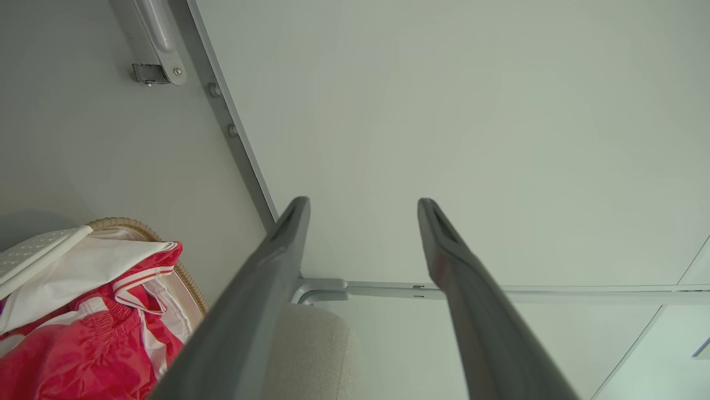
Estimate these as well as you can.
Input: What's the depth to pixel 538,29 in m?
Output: roughly 0.457 m
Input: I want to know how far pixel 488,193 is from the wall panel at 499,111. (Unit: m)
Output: roughly 0.204 m
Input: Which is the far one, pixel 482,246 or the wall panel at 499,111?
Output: pixel 482,246
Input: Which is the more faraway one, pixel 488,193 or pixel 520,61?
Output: pixel 488,193
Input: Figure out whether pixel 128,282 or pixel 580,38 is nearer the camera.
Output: pixel 128,282
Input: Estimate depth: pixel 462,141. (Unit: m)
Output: roughly 0.601 m
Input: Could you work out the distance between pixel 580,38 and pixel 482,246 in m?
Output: roughly 0.527 m
